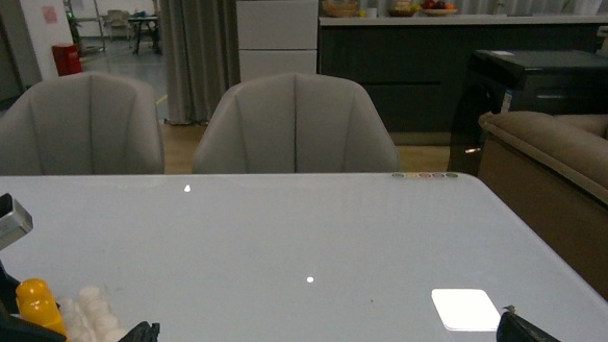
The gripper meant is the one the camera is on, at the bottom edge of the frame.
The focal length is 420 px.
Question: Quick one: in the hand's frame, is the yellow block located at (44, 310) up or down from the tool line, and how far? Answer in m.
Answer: 0.186 down

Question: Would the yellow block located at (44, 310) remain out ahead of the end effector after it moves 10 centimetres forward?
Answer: Yep

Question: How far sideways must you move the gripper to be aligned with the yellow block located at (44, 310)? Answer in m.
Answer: 0.225 left

